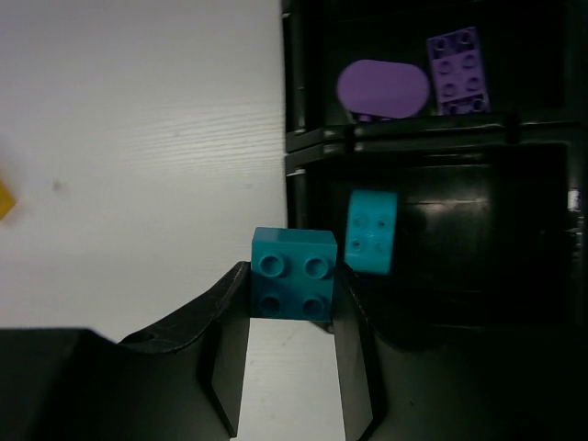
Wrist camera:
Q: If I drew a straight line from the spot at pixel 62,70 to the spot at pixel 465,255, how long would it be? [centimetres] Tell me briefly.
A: 40.8 cm or so.
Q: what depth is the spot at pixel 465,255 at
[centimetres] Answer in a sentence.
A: I'd estimate 27.5 cm.
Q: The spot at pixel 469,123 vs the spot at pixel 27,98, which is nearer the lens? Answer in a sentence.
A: It looks like the spot at pixel 469,123 is nearer.
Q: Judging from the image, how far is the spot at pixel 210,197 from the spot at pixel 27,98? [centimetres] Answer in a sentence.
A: The distance is about 22.7 cm.
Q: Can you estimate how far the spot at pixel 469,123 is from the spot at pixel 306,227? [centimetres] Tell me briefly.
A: approx 12.3 cm
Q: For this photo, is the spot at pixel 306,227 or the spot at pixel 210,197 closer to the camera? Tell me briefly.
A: the spot at pixel 306,227
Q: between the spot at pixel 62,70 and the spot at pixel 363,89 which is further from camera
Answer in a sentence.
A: The more distant is the spot at pixel 62,70.
